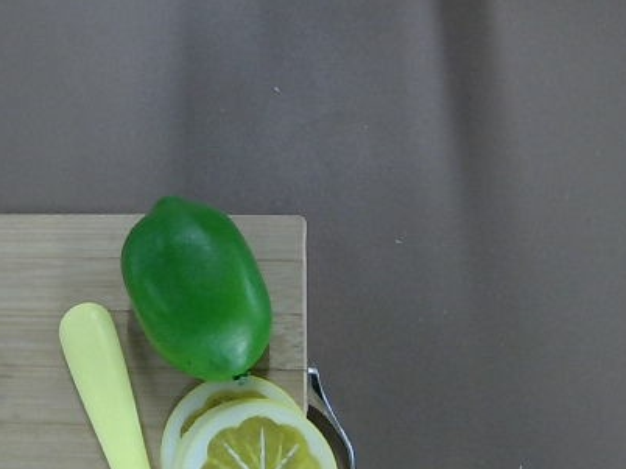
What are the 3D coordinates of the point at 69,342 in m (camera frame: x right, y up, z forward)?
(-0.096, -0.043, 0.279)

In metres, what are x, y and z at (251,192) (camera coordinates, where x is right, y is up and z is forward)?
(-0.028, 0.019, 0.324)

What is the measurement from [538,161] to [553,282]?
2.19 inches

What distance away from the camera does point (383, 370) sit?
30.3cm

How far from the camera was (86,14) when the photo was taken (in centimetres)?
34.8

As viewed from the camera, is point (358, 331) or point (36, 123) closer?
point (358, 331)

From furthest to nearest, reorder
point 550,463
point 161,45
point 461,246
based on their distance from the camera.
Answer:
point 161,45 → point 461,246 → point 550,463

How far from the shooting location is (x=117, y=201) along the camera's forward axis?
32.0cm

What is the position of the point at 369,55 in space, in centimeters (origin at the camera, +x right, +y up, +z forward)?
(2.7, 8.6, 34.6)

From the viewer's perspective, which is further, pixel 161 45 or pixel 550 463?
pixel 161 45

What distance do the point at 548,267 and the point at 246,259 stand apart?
0.138 m

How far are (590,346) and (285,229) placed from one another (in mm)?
135

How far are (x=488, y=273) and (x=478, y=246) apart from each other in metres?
0.012

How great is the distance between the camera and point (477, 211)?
1.067ft

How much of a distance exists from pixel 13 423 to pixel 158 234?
100 mm

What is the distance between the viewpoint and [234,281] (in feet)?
0.823

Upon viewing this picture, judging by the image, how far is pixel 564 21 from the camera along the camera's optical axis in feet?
1.163

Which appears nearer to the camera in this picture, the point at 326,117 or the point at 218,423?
the point at 218,423

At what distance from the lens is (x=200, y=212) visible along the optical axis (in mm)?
263

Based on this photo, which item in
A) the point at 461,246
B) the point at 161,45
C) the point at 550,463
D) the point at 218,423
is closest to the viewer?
the point at 218,423

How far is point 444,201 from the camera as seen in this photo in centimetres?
32.6

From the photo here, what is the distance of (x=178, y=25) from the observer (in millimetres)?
348

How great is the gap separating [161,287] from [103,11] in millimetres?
173
